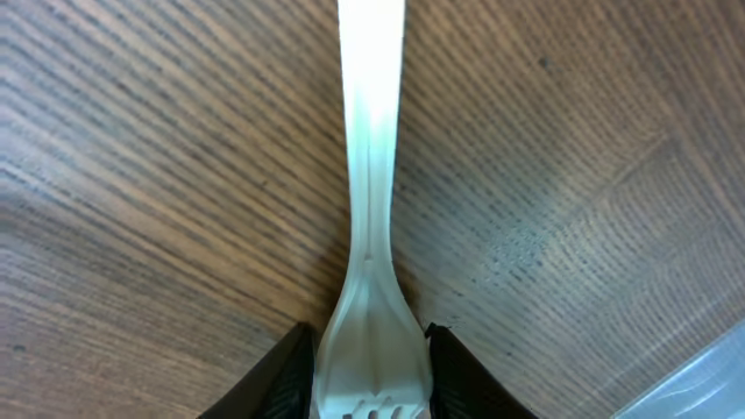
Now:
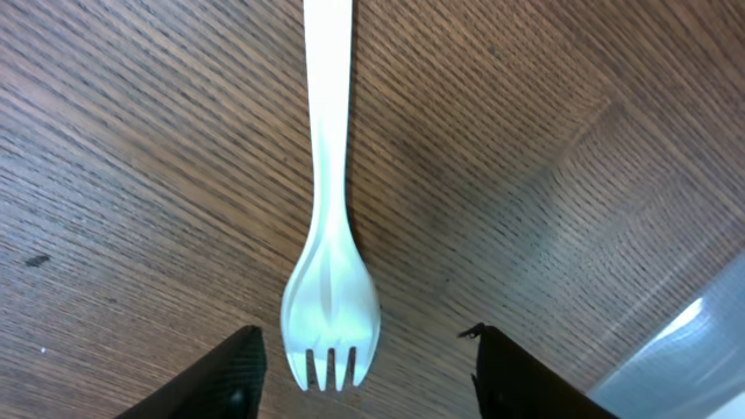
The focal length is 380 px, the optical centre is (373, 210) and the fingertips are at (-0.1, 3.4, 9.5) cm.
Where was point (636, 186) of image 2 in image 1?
[671, 233]
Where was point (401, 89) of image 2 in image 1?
[424, 102]
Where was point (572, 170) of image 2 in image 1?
[608, 212]
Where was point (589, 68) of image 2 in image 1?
[652, 95]
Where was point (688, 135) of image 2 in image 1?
[739, 180]
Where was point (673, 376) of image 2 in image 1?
out of view
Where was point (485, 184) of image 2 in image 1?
[508, 223]
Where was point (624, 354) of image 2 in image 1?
[622, 400]
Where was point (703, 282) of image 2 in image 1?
[717, 333]
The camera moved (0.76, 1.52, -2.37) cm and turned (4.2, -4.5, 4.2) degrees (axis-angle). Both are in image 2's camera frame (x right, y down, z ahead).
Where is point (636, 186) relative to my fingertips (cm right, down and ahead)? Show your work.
Match in image 1: (671, 233)
Lens distortion: small
Without the rotation = (671, 233) rotated by (-4.2, 4.5, -4.2) degrees = (726, 239)
Shift in x = 726 - 636 = 90 px
Pixels from centre = 726 - 373 = 353 px
Depth = (focal length * move right - pixels from centre * move ahead) / shift = (380 * 0.76 - 353 * (-2.37)) / 90 = (288.8 - (-836.61)) / 90 = 1125.41 / 90 = 12.5 cm
Right of the camera = (x - centre x) * depth / focal length = (636 - 373) * 12.5 / 380 = 8.7 cm
Down from the camera = (y - centre y) * depth / focal length = (186 - 210) * 12.5 / 380 = -0.8 cm
Offset = (right, down, depth) - fingertips = (8.7, -0.8, 12.5) - (-0.1, 3.4, 9.5) = (8.8, -4.2, 3.0) cm
Would the fingertips close on that exact spot? no
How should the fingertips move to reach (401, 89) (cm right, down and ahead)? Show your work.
Match in image 1: (424, 102)
Lens distortion: small
Without the rotation = (424, 102) rotated by (-4.2, 4.5, -4.2) degrees = (446, 126)
Shift in x = 446 - 401 = 45 px
Pixels from centre = 446 - 373 = 73 px
Depth = (focal length * move right - pixels from centre * move ahead) / shift = (380 * 0.76 - 73 * (-2.37)) / 45 = (288.8 - (-173.01)) / 45 = 461.81 / 45 = 10.3 cm
Right of the camera = (x - centre x) * depth / focal length = (401 - 373) * 10.3 / 380 = 0.8 cm
Down from the camera = (y - centre y) * depth / focal length = (89 - 210) * 10.3 / 380 = -3.3 cm
Offset = (right, down, depth) - fingertips = (0.8, -3.3, 10.3) - (-0.1, 3.4, 9.5) = (0.9, -6.7, 0.8) cm
Would the fingertips close on that exact spot? no
